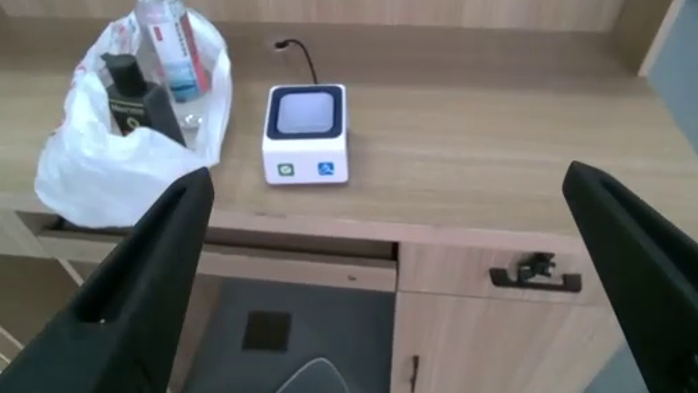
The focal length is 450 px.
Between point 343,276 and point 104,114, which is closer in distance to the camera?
point 104,114

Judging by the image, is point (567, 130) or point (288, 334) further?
point (288, 334)

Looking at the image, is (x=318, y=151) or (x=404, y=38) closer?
(x=318, y=151)

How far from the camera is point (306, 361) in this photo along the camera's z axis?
110.5cm

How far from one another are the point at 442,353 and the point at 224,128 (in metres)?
0.512

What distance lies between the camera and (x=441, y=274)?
57.0 cm

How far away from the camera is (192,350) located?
113.3cm

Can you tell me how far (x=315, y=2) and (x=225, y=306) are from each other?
2.661 ft

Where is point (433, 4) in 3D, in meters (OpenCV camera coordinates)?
(0.148, -0.338, 0.791)

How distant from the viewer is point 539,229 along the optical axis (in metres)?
0.477

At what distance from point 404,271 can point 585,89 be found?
15.16 inches

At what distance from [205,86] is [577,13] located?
63.7 cm

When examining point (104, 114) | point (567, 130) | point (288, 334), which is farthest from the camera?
point (288, 334)

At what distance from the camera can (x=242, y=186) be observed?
1.730 feet

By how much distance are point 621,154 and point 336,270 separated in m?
0.388

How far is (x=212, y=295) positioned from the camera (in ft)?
3.974

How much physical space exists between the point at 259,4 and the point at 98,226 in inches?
20.44

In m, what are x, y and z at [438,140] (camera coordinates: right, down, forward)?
(0.115, -0.072, 0.578)

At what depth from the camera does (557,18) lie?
78.4 cm

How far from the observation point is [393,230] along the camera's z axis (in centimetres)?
49.2

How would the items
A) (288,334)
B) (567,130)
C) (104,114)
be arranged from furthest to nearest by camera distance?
(288,334) → (567,130) → (104,114)

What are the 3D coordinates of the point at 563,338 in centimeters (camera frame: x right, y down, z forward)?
(32.9, 21.8, 68.2)

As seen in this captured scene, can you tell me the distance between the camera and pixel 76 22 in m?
0.819
